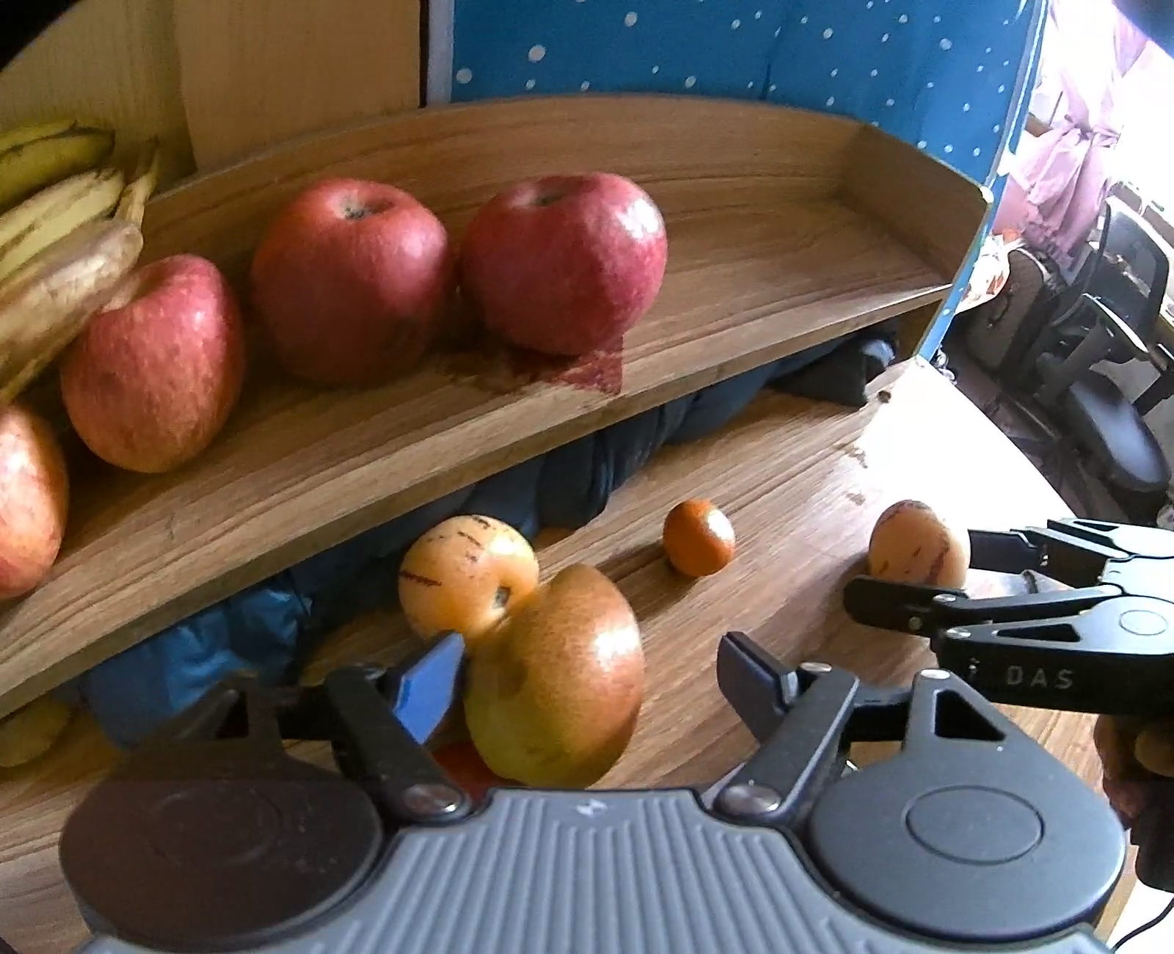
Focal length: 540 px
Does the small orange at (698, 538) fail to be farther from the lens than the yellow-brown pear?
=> No
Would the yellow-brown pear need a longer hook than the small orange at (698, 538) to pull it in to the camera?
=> No
